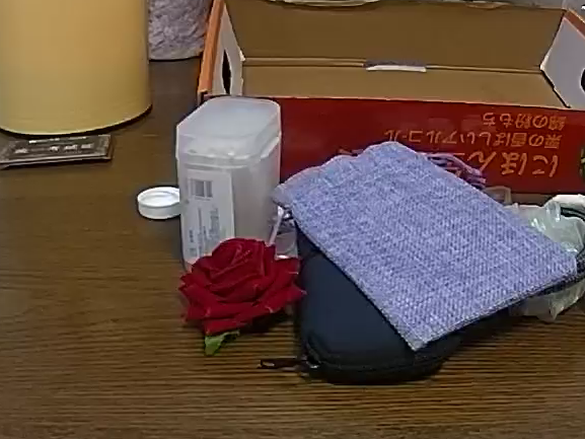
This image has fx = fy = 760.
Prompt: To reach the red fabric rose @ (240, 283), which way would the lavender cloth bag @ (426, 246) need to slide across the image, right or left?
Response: left

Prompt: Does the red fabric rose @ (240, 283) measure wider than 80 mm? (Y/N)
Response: N

